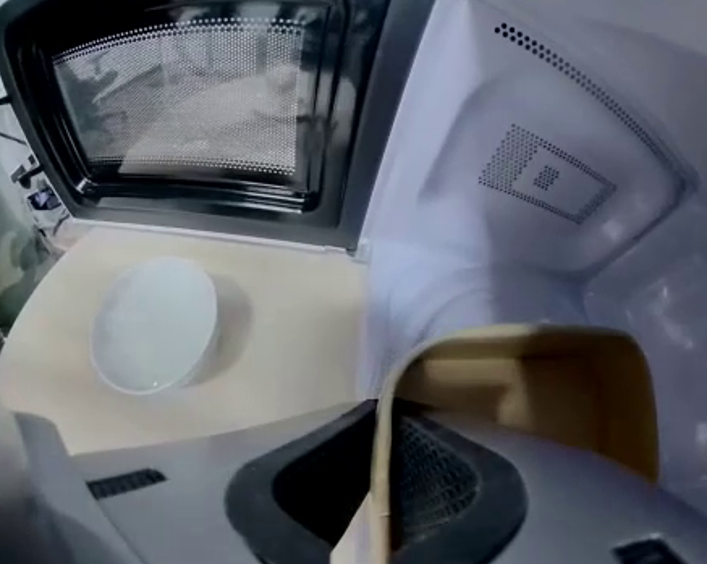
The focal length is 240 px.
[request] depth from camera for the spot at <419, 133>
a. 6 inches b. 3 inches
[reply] a
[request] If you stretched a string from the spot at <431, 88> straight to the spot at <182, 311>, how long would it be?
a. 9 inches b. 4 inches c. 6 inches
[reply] a
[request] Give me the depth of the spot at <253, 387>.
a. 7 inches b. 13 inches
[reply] a
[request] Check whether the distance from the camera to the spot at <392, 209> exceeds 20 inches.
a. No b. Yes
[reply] a
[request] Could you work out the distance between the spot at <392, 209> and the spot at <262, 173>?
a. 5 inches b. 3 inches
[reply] a
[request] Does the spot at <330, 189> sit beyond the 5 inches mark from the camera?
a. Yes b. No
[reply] a
